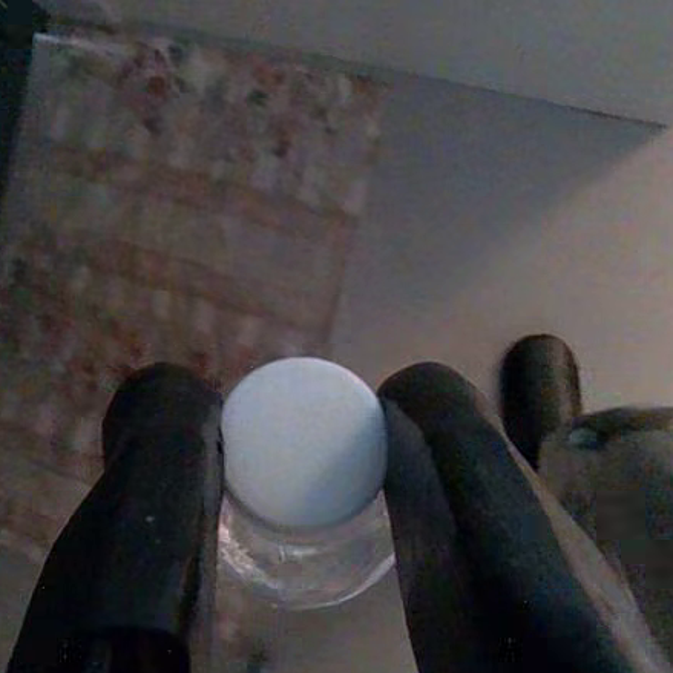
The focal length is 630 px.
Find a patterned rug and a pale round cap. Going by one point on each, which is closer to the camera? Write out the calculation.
Patterned rug: pixel (186, 198), depth ≈ 71.0 cm
Pale round cap: pixel (302, 420), depth ≈ 9.3 cm
Depths: 9.3 < 71.0
Answer: pale round cap
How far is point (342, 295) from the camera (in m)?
0.674
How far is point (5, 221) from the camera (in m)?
0.772
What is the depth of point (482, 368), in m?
0.641
